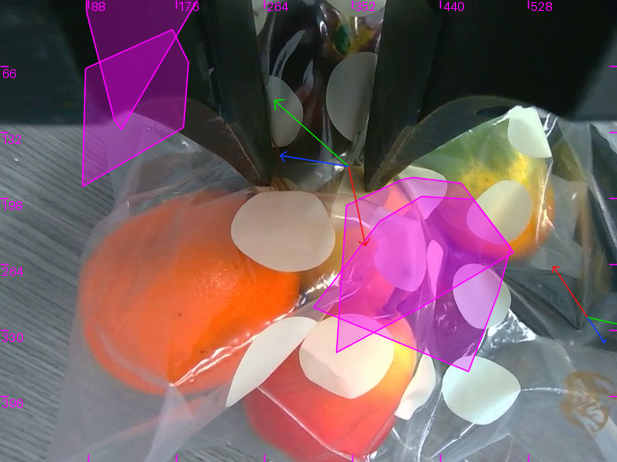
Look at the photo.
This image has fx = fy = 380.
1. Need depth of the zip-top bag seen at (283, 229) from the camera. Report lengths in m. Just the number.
0.106
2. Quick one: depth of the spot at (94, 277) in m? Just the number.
0.111
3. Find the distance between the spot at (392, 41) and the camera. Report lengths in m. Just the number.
0.094
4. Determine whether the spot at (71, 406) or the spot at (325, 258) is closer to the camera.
spot at (325, 258)
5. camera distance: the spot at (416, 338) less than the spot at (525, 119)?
yes
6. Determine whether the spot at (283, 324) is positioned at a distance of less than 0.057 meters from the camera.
no
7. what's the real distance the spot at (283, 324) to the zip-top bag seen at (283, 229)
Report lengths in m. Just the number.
0.026
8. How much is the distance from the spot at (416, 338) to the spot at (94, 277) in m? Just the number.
0.100
